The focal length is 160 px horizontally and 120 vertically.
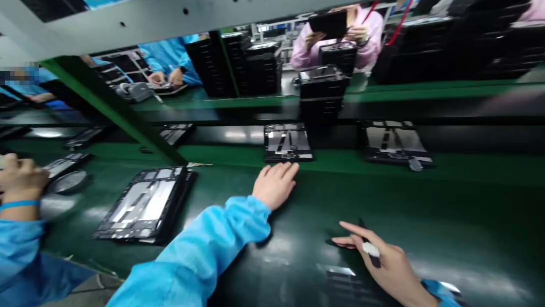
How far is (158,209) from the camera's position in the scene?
1.137ft

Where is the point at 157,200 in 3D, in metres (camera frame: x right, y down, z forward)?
(-0.295, 0.158, 0.368)

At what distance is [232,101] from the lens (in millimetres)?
1030

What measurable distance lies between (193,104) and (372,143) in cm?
123.8

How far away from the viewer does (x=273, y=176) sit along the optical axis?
0.366 metres

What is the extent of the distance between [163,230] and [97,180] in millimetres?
456

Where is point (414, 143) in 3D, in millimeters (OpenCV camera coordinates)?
(416, -40, 535)

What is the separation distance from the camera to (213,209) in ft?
1.001

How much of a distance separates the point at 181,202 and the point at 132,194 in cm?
13.9

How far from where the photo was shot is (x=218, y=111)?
126.7 centimetres

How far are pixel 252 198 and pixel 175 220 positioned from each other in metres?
0.228

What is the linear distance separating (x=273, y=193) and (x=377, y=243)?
0.186m

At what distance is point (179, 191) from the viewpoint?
0.408 metres

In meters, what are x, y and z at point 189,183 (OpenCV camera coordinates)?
(-0.252, 0.121, 0.451)

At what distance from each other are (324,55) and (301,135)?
0.641 meters

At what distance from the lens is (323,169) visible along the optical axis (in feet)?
1.544

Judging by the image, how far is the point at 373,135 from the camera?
56.9cm

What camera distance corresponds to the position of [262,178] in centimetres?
36.9
